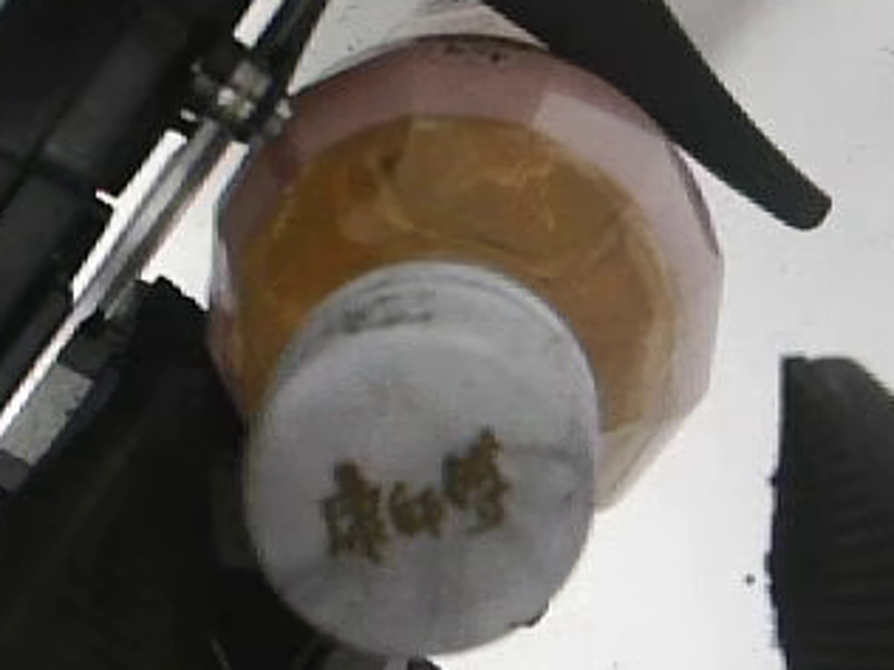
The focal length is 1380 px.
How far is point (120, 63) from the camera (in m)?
0.143
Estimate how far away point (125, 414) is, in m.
0.107
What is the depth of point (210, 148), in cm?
17.9
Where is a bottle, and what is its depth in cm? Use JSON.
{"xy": [468, 272], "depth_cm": 13.0}
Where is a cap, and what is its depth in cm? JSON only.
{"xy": [425, 445], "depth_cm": 11.6}
